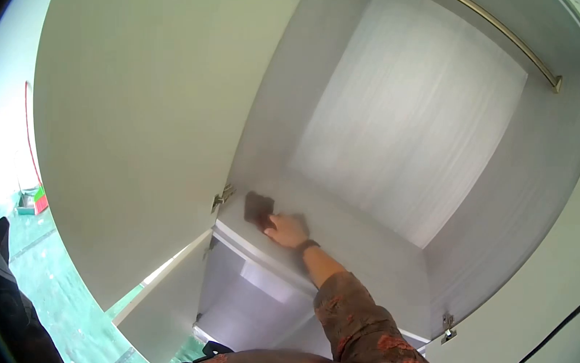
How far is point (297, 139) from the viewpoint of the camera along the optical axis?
1.001 meters

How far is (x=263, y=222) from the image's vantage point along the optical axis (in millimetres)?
674

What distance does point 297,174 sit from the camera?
103.1 centimetres

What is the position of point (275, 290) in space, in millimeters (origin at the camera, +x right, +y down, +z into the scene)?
(-117, 820, 1546)

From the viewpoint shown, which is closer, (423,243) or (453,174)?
(453,174)

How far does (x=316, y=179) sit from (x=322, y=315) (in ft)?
2.285

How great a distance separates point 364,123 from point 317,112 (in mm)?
208

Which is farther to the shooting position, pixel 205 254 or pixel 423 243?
pixel 423 243

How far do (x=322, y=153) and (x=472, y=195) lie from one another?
0.747 meters

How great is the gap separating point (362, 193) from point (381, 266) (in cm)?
41.9

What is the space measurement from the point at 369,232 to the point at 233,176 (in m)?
0.708

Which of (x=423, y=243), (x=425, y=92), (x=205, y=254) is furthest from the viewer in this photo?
(x=423, y=243)

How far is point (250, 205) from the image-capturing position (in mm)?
716

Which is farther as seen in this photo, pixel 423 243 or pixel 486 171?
pixel 423 243

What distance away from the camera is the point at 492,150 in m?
0.681

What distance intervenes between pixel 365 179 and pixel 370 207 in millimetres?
140

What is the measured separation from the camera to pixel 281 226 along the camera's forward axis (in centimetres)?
62.7

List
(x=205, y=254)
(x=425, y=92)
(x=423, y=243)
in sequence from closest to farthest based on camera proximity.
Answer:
(x=205, y=254) < (x=425, y=92) < (x=423, y=243)

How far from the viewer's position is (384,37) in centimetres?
72.1

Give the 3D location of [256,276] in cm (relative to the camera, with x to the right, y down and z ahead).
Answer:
(-25.6, 70.4, 155.0)

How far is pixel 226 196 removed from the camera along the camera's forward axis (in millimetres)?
583

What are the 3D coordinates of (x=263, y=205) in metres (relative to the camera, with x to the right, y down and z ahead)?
(-0.087, 0.078, 0.729)

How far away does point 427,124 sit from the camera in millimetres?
770
